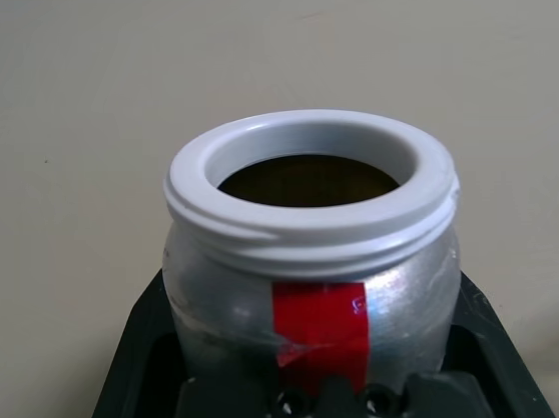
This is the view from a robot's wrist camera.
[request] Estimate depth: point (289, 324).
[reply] Point (289, 324) sits about 6.6 cm away.
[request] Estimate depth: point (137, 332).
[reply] Point (137, 332) sits about 8.1 cm away.
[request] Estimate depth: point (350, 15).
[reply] Point (350, 15) sits about 39.3 cm away.
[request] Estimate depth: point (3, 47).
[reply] Point (3, 47) sits about 39.9 cm away.
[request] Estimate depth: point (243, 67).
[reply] Point (243, 67) sits about 32.5 cm away.
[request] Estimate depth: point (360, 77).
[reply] Point (360, 77) sits about 30.0 cm away.
